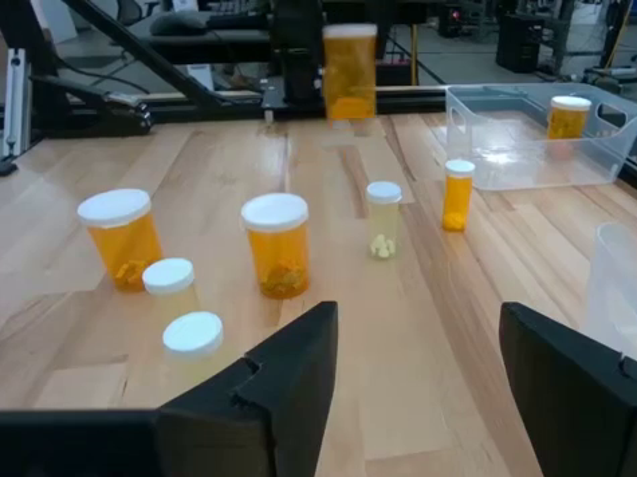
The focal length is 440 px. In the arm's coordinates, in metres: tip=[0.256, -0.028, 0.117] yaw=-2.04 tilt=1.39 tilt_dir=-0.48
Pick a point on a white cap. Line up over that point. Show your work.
White cap: at (274, 213)
Where the gripper would land: below the picture
Gap right in the picture ≈ -0.085 m
Gap up in the picture ≈ 0.183 m
Picture right, in the arm's axes = (cos(yaw), sin(yaw)) = (cos(-2.04), sin(-2.04)) = (-0.452, -0.892)
Picture up, in the arm's axes = (-sin(yaw), cos(yaw)) = (0.892, -0.452)
Move = gap right × picture right + gap up × picture up = -0.085 × (-0.452, -0.892) + 0.183 × (0.892, -0.452) = (0.202, -0.007) m
New position = tip + move = (0.256, -0.028) + (0.202, -0.007) = (0.458, -0.035) m
Distance to move = √(0.202² + (-0.007)²) = 0.202 m
Lined up before moving (within 0.02 m)? 0.202 ≥ 0.02, so no
